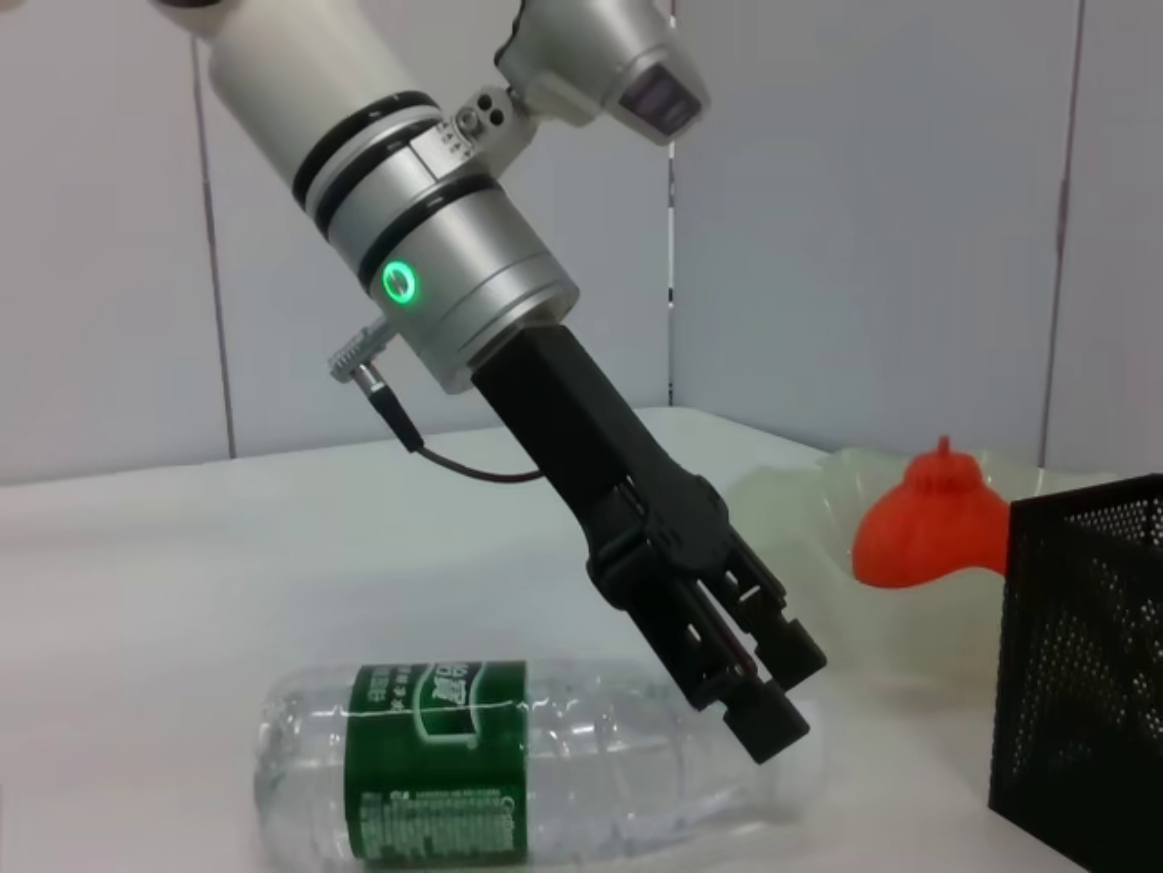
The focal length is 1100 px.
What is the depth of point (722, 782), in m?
0.379
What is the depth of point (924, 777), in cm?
40.0
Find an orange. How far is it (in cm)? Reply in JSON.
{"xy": [936, 519], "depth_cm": 52.2}
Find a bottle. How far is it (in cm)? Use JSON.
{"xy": [511, 784], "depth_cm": 33.0}
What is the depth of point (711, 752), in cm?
37.3
